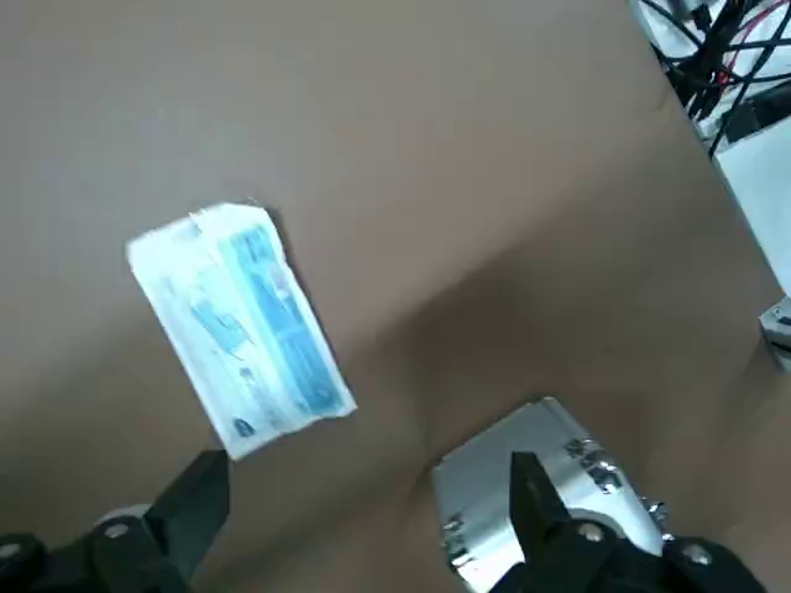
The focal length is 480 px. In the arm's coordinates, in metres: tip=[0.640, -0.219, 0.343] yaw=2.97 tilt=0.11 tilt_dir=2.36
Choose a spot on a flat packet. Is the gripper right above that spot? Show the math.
Flat packet: at (244, 324)
Where the gripper would land: (366, 290)
Gap right in the image ≈ -0.121 m
Gap up in the image ≈ -0.029 m
Image right, in the arm's axes = (cos(yaw), sin(yaw)) = (cos(2.97), sin(2.97)) = (-0.985, 0.171)
Image up, in the arm's axes = (-sin(yaw), cos(yaw)) = (-0.171, -0.985)
Move = gap right × image right + gap up × image up = -0.121 × (-0.985, 0.171) + (-0.029) × (-0.171, -0.985) = (0.124, 0.008) m
New position = tip + move = (0.640, -0.219) + (0.124, 0.008) = (0.764, -0.211) m
Length of the move = √(0.124² + 0.008²) = 0.124 m
Lined up (within 0.02 m)? 0.124 ≥ 0.02, so no
